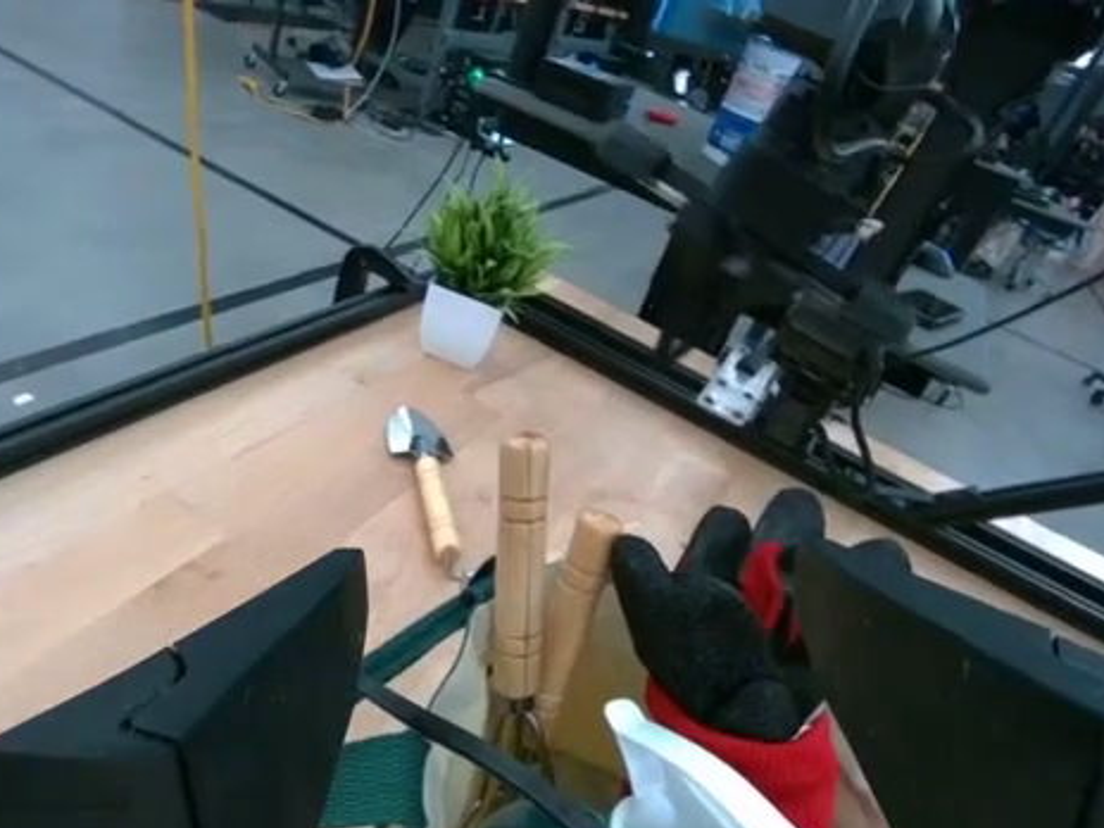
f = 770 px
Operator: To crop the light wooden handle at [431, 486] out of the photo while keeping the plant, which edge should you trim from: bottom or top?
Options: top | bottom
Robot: bottom
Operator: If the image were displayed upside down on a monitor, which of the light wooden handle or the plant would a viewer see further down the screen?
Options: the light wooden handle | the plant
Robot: the plant
